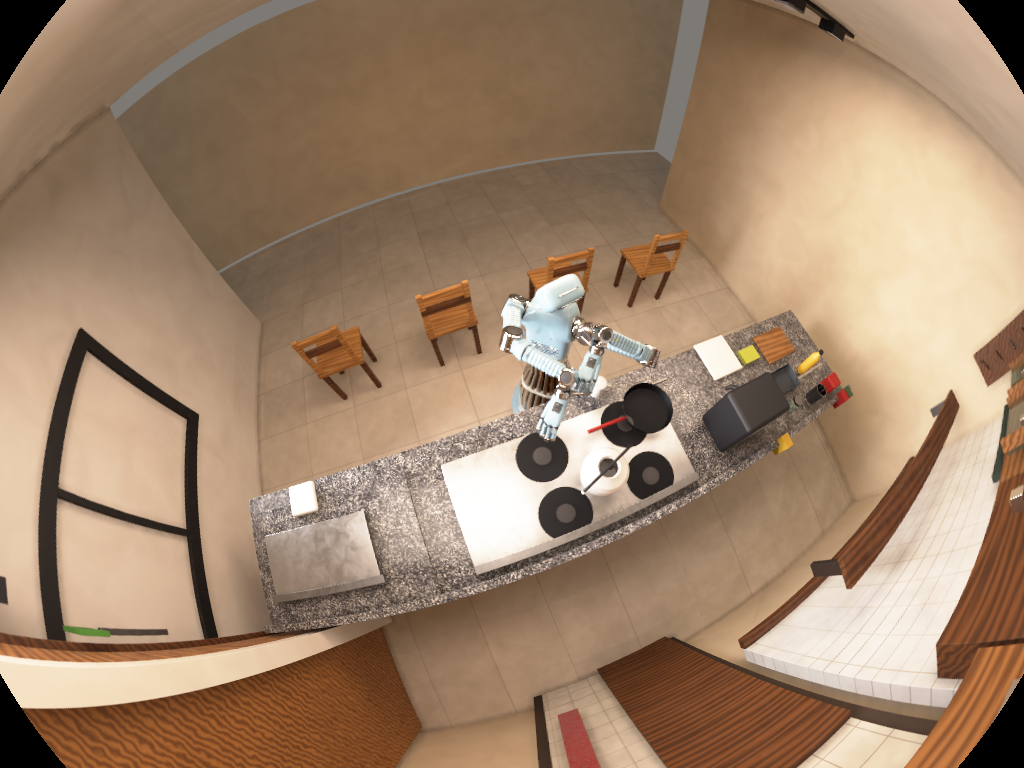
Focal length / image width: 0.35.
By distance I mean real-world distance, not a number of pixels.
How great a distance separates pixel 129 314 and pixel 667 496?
3487 mm

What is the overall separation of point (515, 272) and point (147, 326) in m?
3.356

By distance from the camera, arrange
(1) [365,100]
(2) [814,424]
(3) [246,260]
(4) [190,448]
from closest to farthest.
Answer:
(4) [190,448] → (2) [814,424] → (1) [365,100] → (3) [246,260]

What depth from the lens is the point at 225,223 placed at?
3.451 m

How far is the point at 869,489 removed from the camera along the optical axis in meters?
2.020

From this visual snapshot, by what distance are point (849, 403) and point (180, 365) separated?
561.8 centimetres

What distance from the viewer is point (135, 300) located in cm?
139.6

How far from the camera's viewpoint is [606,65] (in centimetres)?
341.7

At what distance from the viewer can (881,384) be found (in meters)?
1.800

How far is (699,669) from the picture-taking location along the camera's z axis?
1.242m

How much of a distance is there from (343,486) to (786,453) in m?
3.507

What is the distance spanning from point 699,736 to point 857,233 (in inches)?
131.32

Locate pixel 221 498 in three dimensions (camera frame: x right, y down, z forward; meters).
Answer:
(-2.188, 0.862, 1.942)

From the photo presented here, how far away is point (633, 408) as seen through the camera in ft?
5.832

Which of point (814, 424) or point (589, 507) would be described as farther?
point (814, 424)

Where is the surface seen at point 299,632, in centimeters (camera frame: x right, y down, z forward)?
(-112.6, 131.7, 131.4)

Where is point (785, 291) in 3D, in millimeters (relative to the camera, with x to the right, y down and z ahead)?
(2656, -898, 2647)

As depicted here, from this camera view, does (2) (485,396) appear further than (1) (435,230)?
No

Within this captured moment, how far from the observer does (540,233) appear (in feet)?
12.476

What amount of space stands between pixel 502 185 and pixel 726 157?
2895 millimetres

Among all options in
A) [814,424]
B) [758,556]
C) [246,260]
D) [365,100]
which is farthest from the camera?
[246,260]

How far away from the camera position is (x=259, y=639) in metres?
1.085
